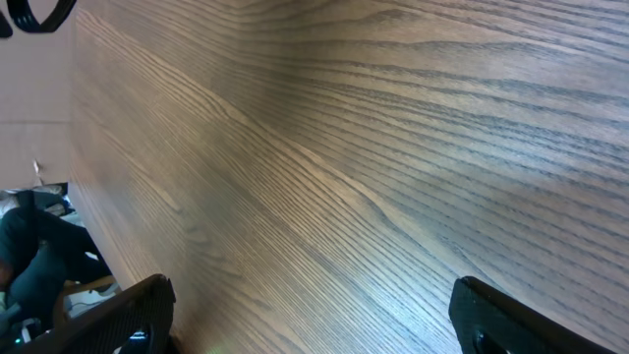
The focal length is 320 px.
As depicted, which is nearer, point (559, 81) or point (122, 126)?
point (559, 81)

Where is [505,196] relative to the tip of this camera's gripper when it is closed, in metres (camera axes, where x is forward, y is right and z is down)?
(0.085, 0.111, -0.023)

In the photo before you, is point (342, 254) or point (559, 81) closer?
point (559, 81)

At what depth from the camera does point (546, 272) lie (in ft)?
0.56

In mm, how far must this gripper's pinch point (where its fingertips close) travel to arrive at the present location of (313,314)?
207

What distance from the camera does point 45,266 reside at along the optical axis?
130.5cm

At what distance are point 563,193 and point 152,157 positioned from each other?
1.499 feet

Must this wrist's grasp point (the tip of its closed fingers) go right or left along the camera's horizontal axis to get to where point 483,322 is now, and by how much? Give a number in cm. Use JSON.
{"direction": "right", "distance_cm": 4.3}

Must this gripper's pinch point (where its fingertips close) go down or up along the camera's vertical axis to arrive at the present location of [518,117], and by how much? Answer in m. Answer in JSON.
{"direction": "up", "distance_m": 0.067}

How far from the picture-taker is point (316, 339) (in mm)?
283

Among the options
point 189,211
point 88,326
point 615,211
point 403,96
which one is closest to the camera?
point 88,326

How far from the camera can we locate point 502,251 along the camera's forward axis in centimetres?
18.4

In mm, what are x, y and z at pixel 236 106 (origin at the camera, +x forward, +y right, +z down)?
(323, -76, -70)

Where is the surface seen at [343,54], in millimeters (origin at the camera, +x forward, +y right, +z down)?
(239, 24, -91)

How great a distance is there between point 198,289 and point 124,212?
23.0 centimetres

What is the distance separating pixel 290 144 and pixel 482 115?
15.2 cm

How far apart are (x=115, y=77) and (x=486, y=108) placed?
0.54 m

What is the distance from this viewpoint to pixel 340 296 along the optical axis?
0.26 m

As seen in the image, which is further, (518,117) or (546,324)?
(518,117)

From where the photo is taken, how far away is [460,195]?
19.6cm

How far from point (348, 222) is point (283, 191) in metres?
0.07

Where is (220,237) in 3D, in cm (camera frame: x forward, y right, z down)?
(36.1, -10.3, 7.0)

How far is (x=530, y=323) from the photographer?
64mm

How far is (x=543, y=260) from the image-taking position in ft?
0.56

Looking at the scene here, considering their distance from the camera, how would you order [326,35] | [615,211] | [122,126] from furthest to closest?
[122,126] > [326,35] > [615,211]

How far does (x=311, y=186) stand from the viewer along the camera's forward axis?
0.27 metres

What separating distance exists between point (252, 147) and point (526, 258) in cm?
23.7
